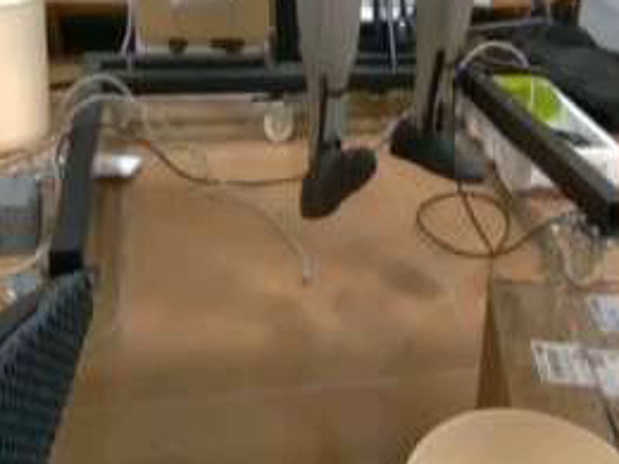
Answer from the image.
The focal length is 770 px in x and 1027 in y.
Determine whether point (x=146, y=334) is located at a distance greater than 3 m from the camera. True or false?
False
Which one is closer to the lens, point (x=334, y=398) or point (x=241, y=155), in this image?
point (x=334, y=398)
Estimate the distance from the camera to point (x=570, y=241). (Unit: m) Number only.
1.47
What's the camera depth reading for point (x=524, y=227), in m? Number only.
1.62
